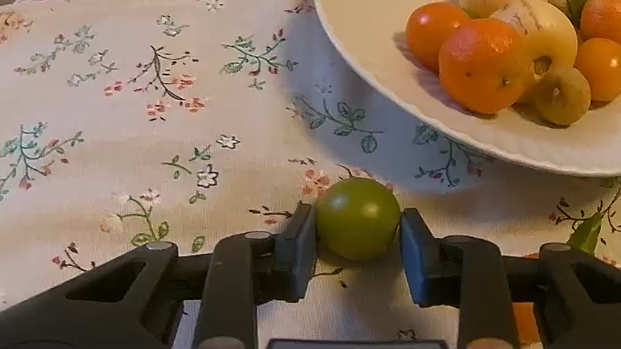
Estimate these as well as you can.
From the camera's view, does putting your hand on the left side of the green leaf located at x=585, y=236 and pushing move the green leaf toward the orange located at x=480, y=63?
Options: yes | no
no
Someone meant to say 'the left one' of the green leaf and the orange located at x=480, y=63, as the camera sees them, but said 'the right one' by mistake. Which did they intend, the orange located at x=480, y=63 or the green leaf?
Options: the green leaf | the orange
the orange
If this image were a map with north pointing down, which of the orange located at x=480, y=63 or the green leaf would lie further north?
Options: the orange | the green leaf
the green leaf
